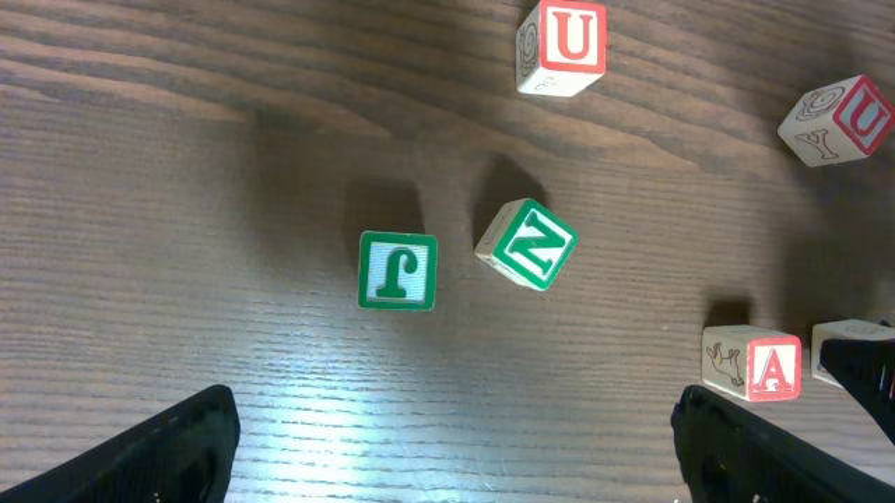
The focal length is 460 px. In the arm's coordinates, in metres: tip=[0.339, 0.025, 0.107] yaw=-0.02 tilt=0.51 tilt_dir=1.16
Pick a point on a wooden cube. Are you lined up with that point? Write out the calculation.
Wooden cube: pixel (399, 256)
Where the gripper would land: (396, 328)
Gap right in the picture ~ -0.003 m
Gap up in the picture ~ 0.033 m
Picture right, in the arm's axes = (cos(yaw), sin(yaw)) = (cos(-0.02), sin(-0.02)) = (1.000, -0.020)
Picture up, in the arm's axes = (-sin(yaw), cos(yaw)) = (0.020, 1.000)
Move = gap right * picture right + gap up * picture up = -0.003 * (1.000, -0.020) + 0.033 * (0.020, 1.000) = (-0.002, 0.033) m
Goal = tip + move = (0.339, 0.025) + (-0.002, 0.033) = (0.337, 0.058) m
Length of the move = sqrt((-0.002)**2 + 0.033**2) = 0.033 m
Lined up (within 0.02 m)? 0.033 >= 0.02, so no
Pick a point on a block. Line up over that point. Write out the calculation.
Block: pixel (834, 130)
Where the gripper would land: (396, 328)
Gap right in the picture ~ 0.210 m
Gap up in the picture ~ 0.096 m
Picture right, in the arm's axes = (cos(yaw), sin(yaw)) = (cos(-0.02), sin(-0.02)) = (1.000, -0.020)
Picture up, in the arm's axes = (-sin(yaw), cos(yaw)) = (0.020, 1.000)
Move = gap right * picture right + gap up * picture up = 0.210 * (1.000, -0.020) + 0.096 * (0.020, 1.000) = (0.212, 0.092) m
Goal = tip + move = (0.339, 0.025) + (0.212, 0.092) = (0.551, 0.117) m
Length of the move = sqrt(0.212**2 + 0.092**2) = 0.231 m
Lined up before moving (within 0.02 m)? 0.231 >= 0.02, so no
